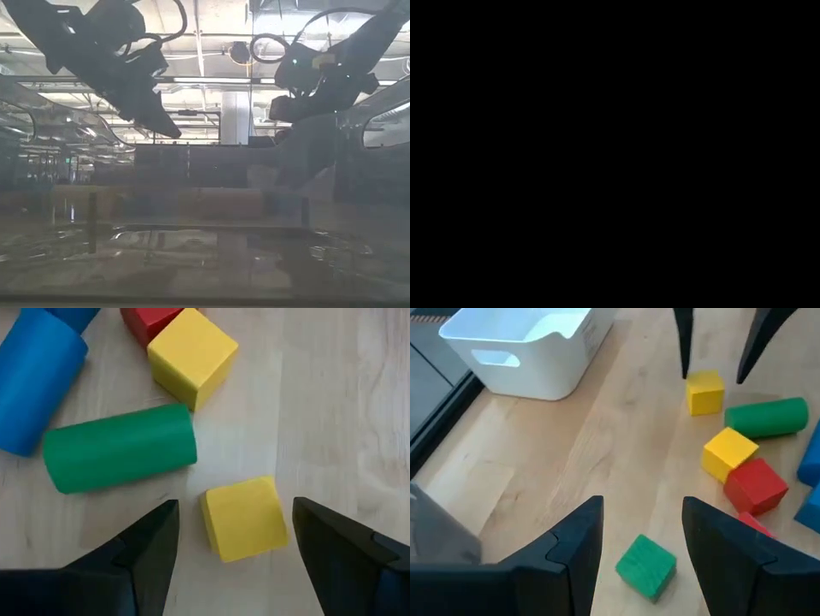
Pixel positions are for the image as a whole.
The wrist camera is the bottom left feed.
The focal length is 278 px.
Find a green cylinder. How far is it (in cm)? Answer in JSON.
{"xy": [120, 447], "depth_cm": 11.3}
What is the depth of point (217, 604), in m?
0.13
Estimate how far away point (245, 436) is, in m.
0.15
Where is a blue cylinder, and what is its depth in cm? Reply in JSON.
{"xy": [18, 381], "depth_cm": 11.4}
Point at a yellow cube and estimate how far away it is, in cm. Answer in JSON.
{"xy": [244, 518], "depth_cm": 11.2}
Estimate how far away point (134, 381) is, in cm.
14.7
